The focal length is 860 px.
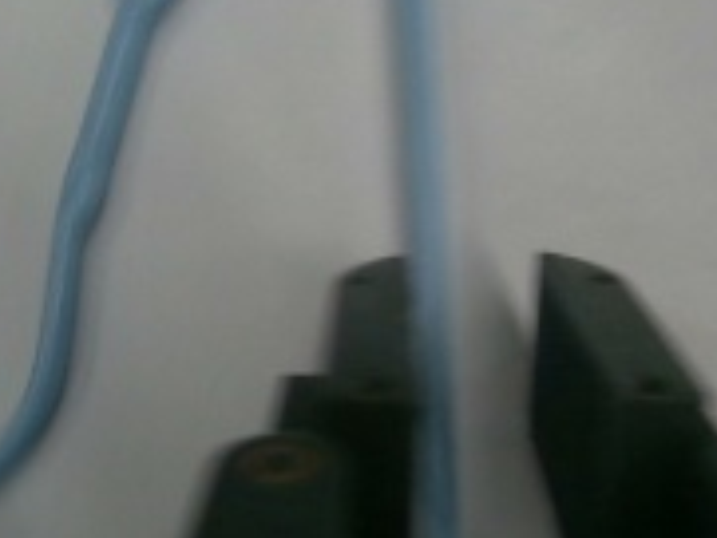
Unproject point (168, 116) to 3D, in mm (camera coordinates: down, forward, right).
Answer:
(-23, 134, -29)

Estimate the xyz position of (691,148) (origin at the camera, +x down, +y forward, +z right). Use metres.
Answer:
(-0.018, 0.124, 0.049)

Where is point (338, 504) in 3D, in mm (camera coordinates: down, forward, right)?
(18, 64, -1)

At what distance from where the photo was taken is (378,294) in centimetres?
9.1

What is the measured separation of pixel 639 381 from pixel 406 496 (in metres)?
0.022

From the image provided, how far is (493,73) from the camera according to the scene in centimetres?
13.0

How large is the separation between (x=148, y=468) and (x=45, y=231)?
4.0 centimetres

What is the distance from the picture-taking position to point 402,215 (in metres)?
0.127

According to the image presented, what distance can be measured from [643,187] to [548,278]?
0.135 ft

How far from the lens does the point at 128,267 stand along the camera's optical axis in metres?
0.130

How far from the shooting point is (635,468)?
0.071 meters

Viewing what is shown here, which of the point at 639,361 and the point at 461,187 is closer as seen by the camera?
the point at 639,361

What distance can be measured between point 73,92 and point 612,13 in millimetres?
84

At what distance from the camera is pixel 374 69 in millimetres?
132

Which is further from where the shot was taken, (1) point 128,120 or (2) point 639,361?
(1) point 128,120

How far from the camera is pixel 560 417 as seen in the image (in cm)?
8.5

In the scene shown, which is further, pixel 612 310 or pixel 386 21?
pixel 386 21

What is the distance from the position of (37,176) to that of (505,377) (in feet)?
0.253

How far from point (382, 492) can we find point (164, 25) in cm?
9.1

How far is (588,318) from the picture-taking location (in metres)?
0.082

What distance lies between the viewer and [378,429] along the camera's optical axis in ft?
0.240
